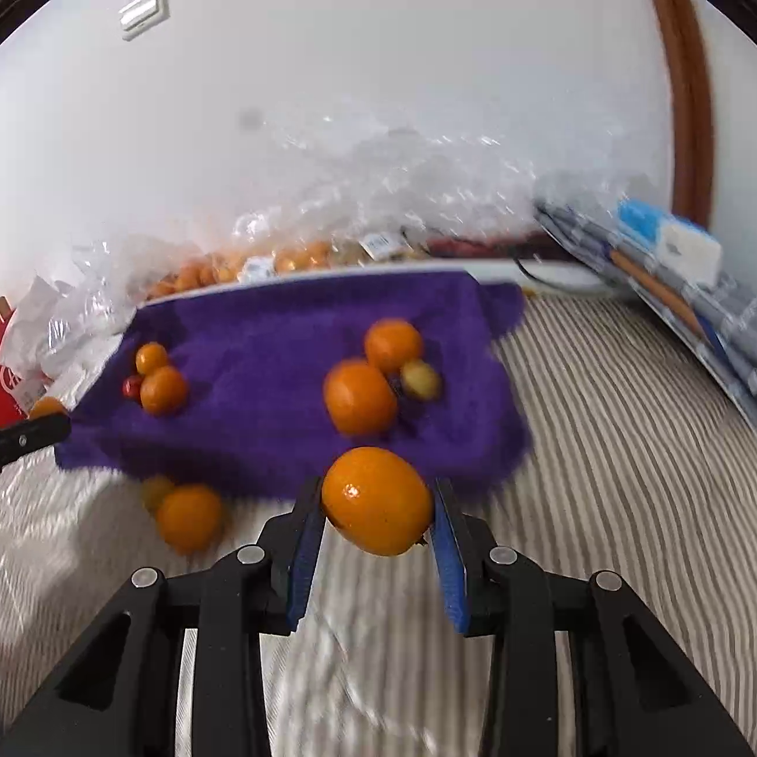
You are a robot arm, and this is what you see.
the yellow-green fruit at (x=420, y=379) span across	25 mm
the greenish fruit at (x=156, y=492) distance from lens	178 mm
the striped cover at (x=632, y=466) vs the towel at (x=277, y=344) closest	The striped cover
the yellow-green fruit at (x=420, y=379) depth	216 mm
